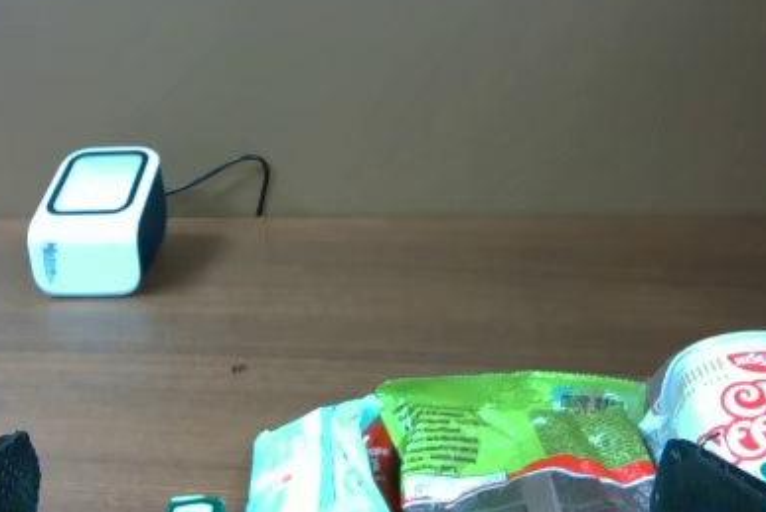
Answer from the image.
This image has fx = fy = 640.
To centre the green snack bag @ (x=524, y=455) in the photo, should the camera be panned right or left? right
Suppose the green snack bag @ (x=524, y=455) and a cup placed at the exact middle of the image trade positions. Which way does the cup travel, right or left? right
